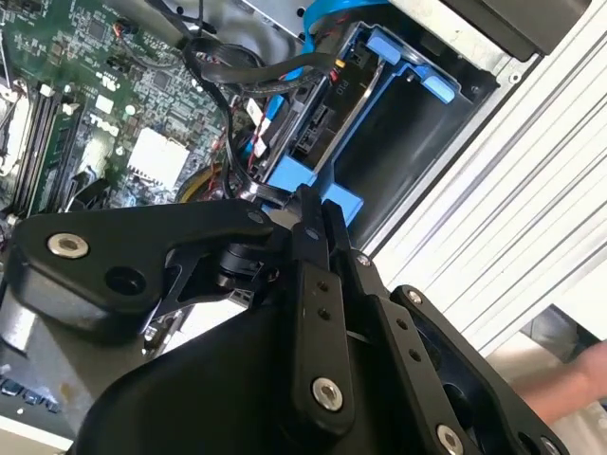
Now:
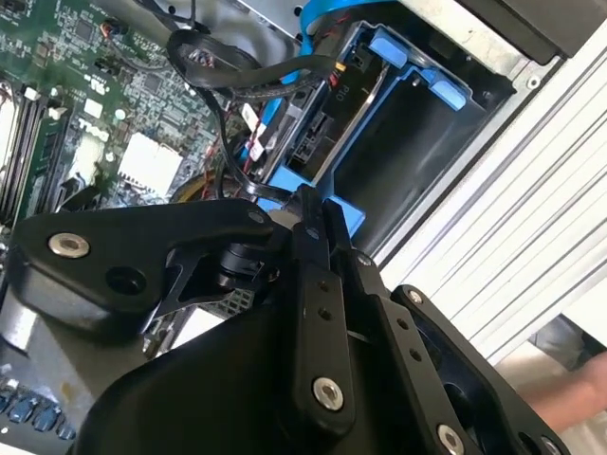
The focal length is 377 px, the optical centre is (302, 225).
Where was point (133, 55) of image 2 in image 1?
[143, 53]
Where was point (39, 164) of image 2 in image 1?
[52, 158]
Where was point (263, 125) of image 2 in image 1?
[267, 119]
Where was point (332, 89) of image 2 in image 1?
[332, 84]
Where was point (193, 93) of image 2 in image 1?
[200, 89]
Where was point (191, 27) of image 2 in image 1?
[199, 26]
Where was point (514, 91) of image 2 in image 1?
[498, 85]
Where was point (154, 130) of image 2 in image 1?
[162, 125]
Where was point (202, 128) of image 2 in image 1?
[208, 123]
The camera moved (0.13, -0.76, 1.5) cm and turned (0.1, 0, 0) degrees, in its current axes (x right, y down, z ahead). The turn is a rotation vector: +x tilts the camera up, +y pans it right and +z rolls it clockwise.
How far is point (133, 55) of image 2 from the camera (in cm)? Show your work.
In image 1: (143, 53)
Lens distortion: small
Corrected for the turn = (143, 53) rotated by (-0.1, 0, 0) degrees = (143, 54)
Disparity in x = 143 - 133 = 10 px
Pixels from centre = 143 - 302 = -159 px
Depth = (focal length × move right - pixels from centre × move ahead) / disparity = (377 × 0.13 - (-159) × 1.5) / 10 = (49.01 - (-238.5)) / 10 = 287.51 / 10 = 28.8 cm
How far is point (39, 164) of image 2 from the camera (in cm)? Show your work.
In image 1: (52, 158)
Lens distortion: small
Corrected for the turn = (52, 158) rotated by (-0.1, 0, 0) degrees = (52, 159)
Disparity in x = 52 - 39 = 13 px
Pixels from centre = 52 - 302 = -250 px
Depth = (focal length × move right - pixels from centre × move ahead) / disparity = (377 × 0.13 - (-250) × 1.5) / 13 = (49.01 - (-375)) / 13 = 424.01 / 13 = 32.6 cm
